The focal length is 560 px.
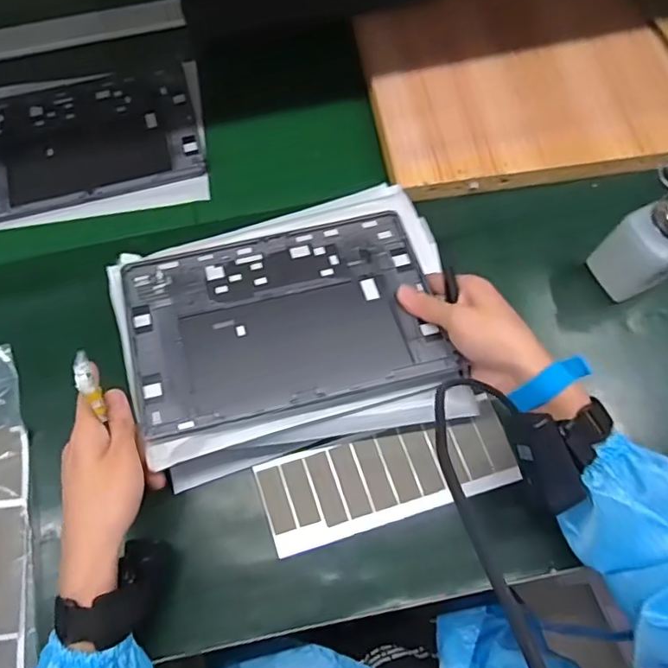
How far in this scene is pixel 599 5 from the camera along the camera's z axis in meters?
0.673

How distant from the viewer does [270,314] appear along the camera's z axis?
0.475 metres

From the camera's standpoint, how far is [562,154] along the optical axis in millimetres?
590

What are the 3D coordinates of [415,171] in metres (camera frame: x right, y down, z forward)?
(0.079, -0.160, 0.576)

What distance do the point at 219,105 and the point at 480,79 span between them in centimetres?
30.1

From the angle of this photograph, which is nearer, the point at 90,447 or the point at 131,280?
the point at 90,447

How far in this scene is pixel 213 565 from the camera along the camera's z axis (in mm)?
447

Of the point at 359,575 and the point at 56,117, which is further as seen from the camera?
the point at 56,117

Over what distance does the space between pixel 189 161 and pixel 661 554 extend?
0.555 m

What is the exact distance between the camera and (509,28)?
0.652 m

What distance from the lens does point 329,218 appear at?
53.2cm

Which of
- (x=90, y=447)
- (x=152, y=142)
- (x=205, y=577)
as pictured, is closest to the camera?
(x=90, y=447)

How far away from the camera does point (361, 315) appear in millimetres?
481

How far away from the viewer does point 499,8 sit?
66.6 centimetres

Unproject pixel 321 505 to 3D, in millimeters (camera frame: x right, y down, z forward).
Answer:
(-12, 147, 478)

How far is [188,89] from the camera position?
0.658 metres

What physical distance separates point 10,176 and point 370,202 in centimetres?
39.4

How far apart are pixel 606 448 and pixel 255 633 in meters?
0.302

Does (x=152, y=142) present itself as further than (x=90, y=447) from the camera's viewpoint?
Yes

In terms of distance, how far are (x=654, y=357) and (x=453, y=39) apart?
399mm

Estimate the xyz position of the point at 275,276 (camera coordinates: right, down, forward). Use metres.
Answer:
(-0.052, -0.050, 0.496)

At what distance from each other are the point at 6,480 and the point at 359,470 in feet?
1.005

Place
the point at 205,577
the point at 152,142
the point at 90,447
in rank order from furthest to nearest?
the point at 152,142 > the point at 205,577 > the point at 90,447
